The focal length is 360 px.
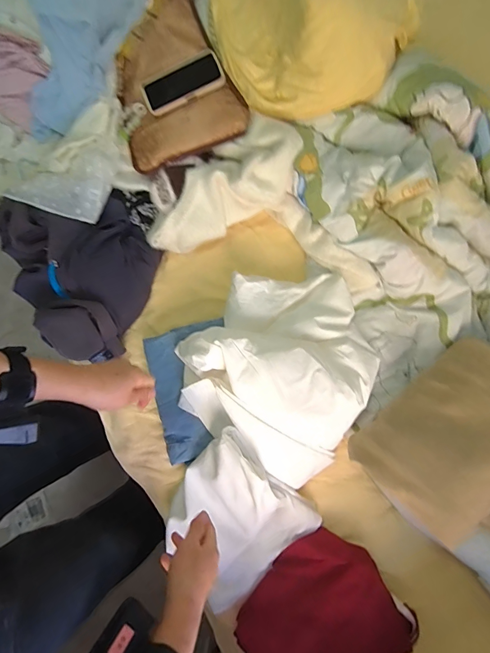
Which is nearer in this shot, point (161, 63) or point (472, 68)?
point (161, 63)

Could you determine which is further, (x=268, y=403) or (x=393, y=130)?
(x=393, y=130)

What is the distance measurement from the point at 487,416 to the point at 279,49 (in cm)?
81.2

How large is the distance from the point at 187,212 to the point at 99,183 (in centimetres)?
18.9

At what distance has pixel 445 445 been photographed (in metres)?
0.560

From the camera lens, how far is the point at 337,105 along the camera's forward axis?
744 mm

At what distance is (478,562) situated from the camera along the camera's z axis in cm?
56.3

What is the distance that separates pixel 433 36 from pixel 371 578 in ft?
4.411

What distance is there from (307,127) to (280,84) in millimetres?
99

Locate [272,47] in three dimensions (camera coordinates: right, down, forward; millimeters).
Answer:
(61, -610, 784)

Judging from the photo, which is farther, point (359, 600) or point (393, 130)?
point (393, 130)

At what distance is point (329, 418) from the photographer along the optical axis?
1.962 feet

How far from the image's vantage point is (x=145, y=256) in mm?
771

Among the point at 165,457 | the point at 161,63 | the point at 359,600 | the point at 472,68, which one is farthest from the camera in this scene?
the point at 472,68

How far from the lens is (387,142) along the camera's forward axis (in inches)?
28.47

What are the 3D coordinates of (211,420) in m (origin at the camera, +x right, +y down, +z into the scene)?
(-0.061, 0.171, 0.649)

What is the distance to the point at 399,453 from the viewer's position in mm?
571

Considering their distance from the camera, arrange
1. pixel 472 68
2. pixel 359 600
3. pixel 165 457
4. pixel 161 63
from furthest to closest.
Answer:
1. pixel 472 68
2. pixel 161 63
3. pixel 165 457
4. pixel 359 600

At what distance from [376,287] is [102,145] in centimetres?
66.7

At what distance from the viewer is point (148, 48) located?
767 millimetres

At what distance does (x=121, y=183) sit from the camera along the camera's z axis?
0.772 metres

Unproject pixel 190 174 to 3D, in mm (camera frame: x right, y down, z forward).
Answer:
(-114, -315, 745)

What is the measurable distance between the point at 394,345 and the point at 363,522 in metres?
0.337
